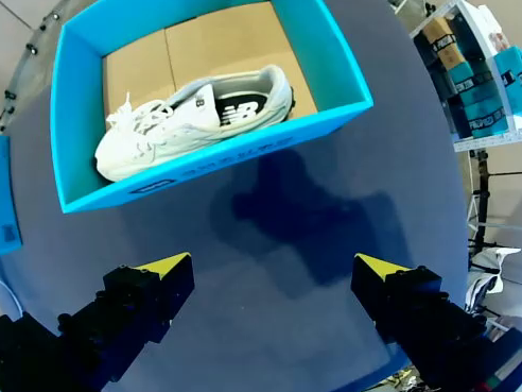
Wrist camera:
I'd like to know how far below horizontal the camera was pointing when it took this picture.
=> 85°.
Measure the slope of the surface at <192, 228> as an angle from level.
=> 0°.
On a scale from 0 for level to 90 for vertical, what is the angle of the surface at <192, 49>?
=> 1°.
